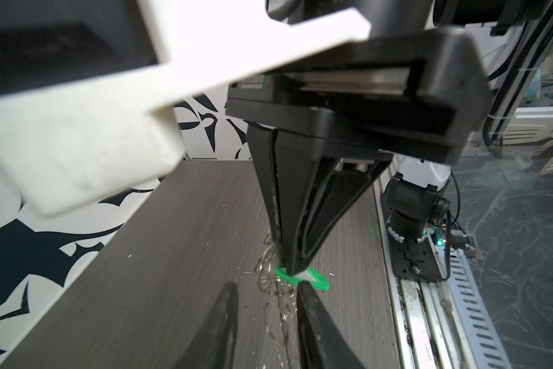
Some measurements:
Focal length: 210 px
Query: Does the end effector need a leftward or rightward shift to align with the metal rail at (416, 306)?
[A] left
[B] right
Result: B
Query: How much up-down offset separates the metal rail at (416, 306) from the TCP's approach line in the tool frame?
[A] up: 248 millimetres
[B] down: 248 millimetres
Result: B
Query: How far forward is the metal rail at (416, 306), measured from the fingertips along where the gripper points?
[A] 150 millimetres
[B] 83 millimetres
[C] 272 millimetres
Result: A
